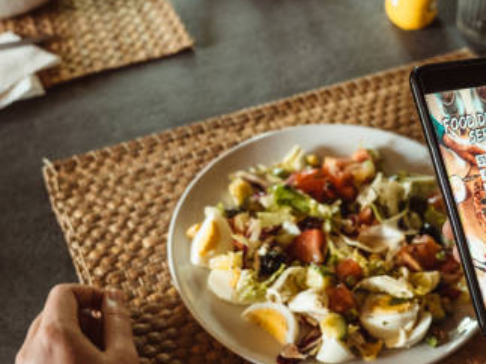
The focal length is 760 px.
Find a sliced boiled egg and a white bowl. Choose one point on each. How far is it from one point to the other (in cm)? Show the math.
Sliced boiled egg: at (394, 319), depth ≈ 48.5 cm
White bowl: at (6, 2), depth ≈ 71.8 cm
Gap across the image ≈ 43.1 cm
Depth gap = 71.8 - 48.5 = 23.3 cm
Total distance = sqrt(gap across the image^2 + depth gap^2) = sqrt(43.1^2 + 23.3^2) = 49.0 cm
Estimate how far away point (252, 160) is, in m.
0.60
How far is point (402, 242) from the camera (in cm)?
53.9
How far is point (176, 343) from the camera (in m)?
0.51
